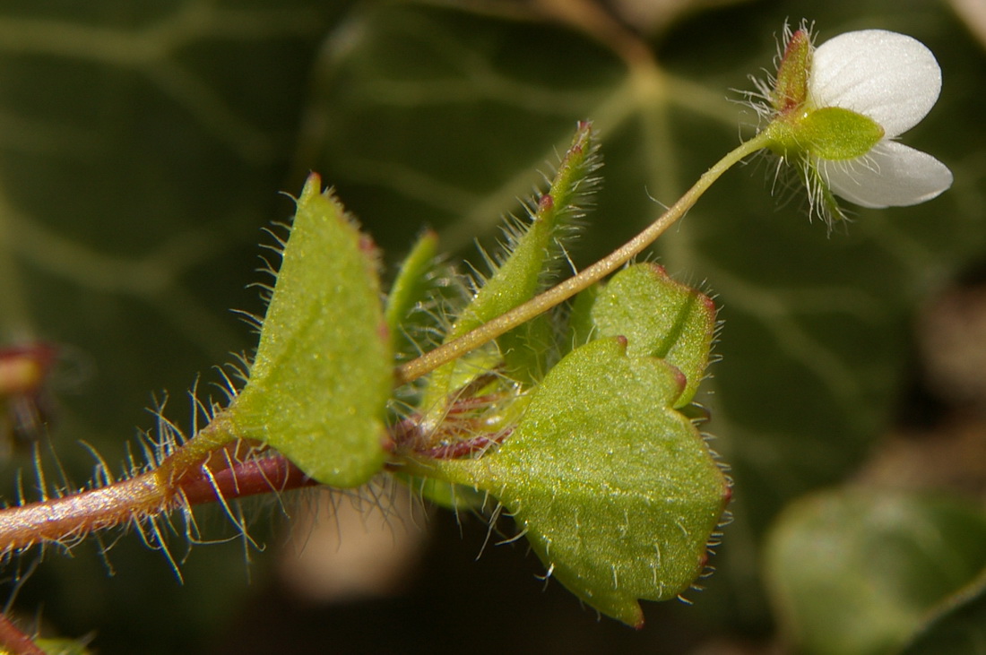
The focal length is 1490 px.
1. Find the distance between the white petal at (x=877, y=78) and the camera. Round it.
5 centimetres
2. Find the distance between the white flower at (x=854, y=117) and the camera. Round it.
5 centimetres
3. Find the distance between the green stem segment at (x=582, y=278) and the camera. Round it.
4 centimetres
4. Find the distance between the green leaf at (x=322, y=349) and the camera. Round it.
4 centimetres
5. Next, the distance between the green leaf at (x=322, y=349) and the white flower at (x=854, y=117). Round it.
2 centimetres
